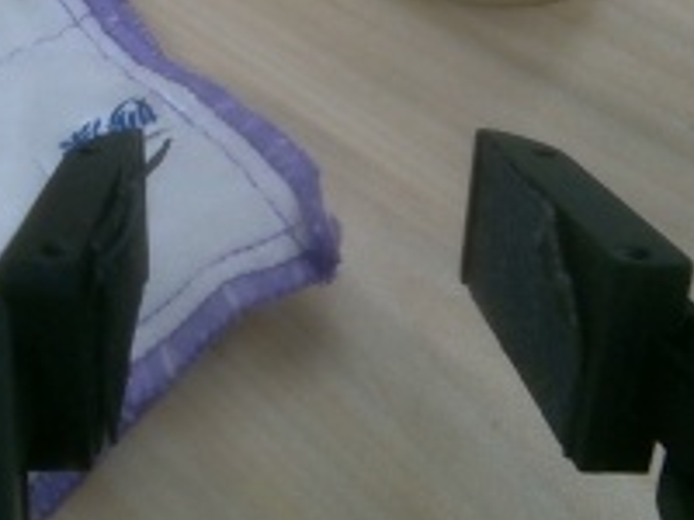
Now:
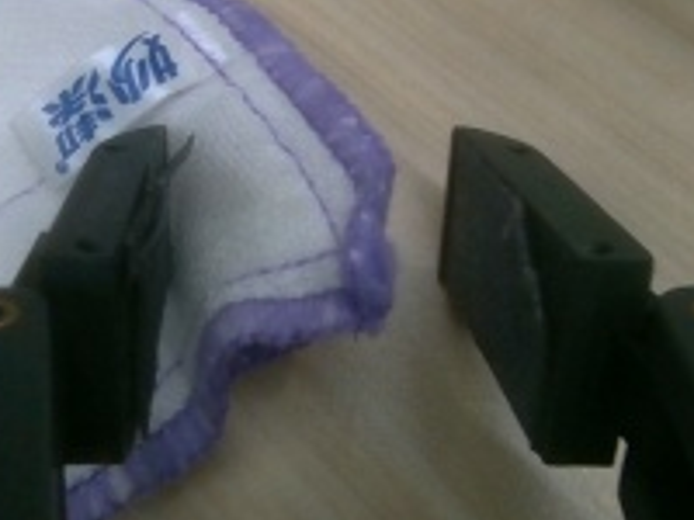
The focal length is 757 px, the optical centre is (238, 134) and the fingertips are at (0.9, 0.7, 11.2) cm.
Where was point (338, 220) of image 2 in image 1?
[282, 208]
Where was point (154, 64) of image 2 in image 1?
[140, 115]
